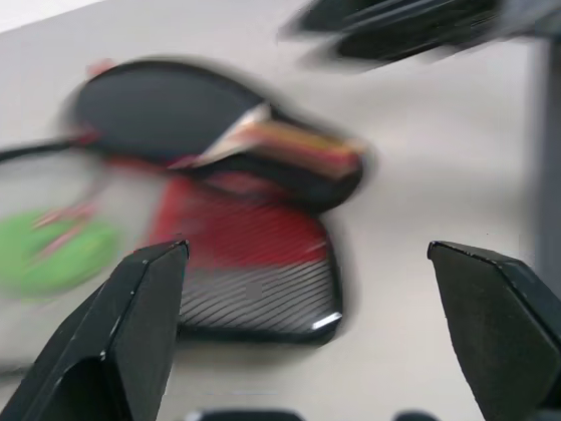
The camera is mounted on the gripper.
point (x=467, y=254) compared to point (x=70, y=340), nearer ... point (x=70, y=340)
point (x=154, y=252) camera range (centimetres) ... 8.6
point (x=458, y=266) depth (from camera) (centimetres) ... 9.2
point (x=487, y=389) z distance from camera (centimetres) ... 7.5
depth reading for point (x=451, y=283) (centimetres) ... 9.5
